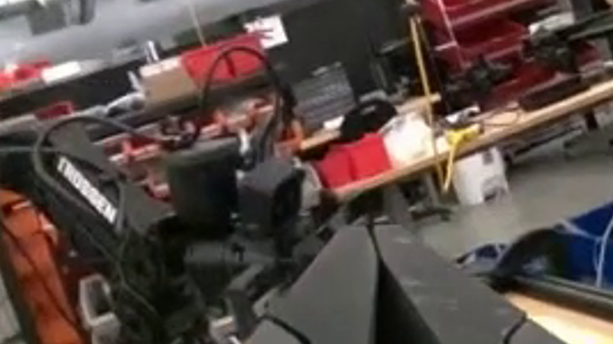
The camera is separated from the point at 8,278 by 99.6 inches.
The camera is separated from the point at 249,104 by 95.6 inches.
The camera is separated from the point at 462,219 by 175.9 inches.
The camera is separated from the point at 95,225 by 28.6 inches.
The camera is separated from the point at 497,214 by 169.9 inches.
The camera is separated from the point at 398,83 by 197.5 inches.
